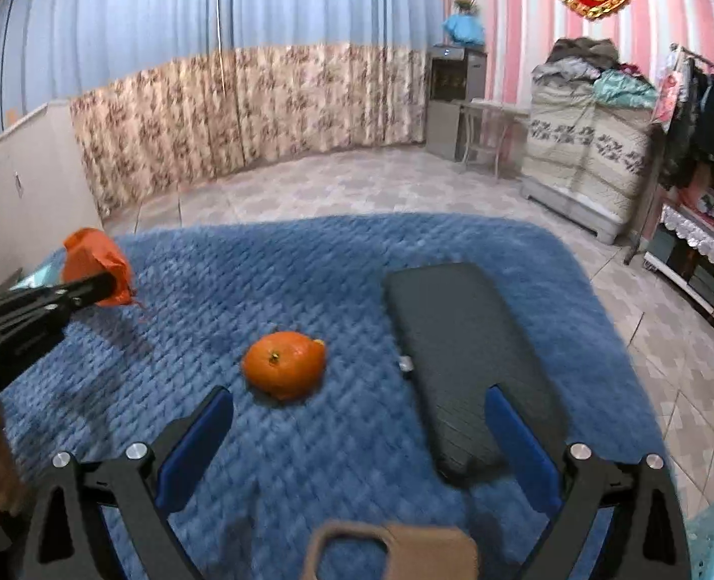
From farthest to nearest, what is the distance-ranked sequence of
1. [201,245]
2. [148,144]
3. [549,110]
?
[148,144] > [549,110] > [201,245]

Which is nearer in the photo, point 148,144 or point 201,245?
point 201,245

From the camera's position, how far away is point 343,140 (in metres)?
2.413

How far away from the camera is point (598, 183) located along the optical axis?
1.279 meters

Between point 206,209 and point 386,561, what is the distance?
1.882 meters

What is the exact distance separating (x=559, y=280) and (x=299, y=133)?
2.404 meters

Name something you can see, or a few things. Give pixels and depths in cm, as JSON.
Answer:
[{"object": "black case", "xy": [462, 348], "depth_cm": 18.0}]

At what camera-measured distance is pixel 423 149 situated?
2625 millimetres

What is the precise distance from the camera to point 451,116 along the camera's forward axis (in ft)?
7.264

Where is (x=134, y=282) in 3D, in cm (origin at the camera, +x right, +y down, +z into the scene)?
(-22.1, -0.9, 25.0)

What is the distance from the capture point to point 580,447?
0.195 feet

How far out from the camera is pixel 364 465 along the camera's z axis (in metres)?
0.142

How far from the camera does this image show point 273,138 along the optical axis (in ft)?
6.961

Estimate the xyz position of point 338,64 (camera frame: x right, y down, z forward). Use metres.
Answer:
(-0.148, -1.766, 1.955)

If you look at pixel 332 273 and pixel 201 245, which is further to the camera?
pixel 201 245

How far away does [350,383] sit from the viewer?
181 mm

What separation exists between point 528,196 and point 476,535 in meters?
2.119

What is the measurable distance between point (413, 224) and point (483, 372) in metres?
0.177
